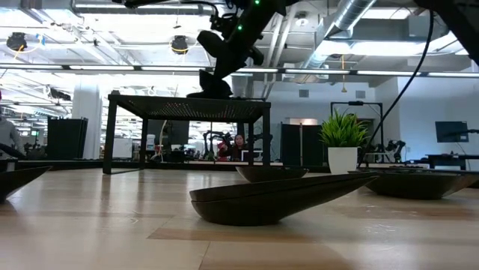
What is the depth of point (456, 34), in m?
0.419
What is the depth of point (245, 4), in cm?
51.6
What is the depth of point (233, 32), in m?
0.514
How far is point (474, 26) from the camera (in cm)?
38.5
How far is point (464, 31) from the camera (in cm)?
40.1
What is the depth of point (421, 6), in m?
0.451
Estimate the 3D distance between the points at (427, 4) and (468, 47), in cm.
10.2
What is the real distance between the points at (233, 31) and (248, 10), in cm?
5.1
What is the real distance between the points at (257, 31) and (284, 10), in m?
0.065
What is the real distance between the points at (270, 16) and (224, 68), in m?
0.143
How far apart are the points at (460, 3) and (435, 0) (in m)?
0.038
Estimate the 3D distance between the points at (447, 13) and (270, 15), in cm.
30.2
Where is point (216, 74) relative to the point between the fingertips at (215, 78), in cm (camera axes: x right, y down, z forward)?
0.3, -0.5, -1.7
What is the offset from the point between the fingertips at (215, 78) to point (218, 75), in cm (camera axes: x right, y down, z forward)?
0.9, -0.2, -2.2
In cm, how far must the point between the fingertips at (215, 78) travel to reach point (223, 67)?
4.9
